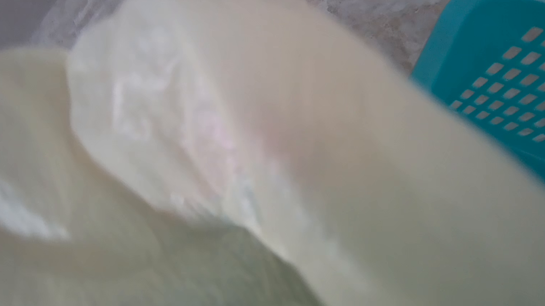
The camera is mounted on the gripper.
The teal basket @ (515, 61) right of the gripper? Yes.
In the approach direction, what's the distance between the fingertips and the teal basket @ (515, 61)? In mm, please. 104mm.
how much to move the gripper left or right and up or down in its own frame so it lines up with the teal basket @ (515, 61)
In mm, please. Right by 164mm, then up by 70mm.
